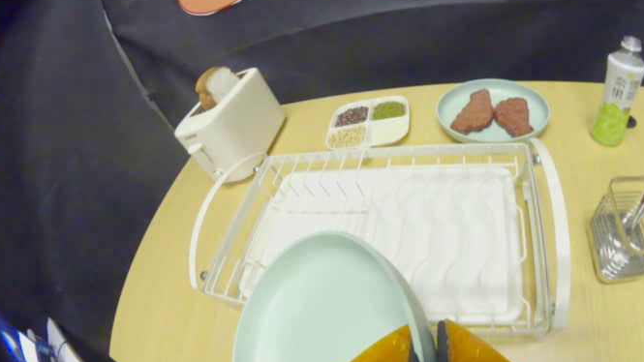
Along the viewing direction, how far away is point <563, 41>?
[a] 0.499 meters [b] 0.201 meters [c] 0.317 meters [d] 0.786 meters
a
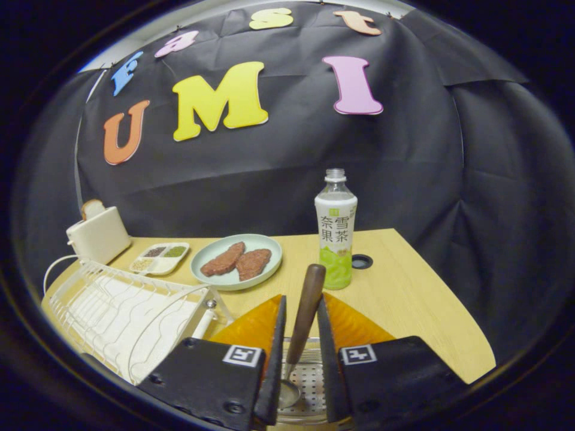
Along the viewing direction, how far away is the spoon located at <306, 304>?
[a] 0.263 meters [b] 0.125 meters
b
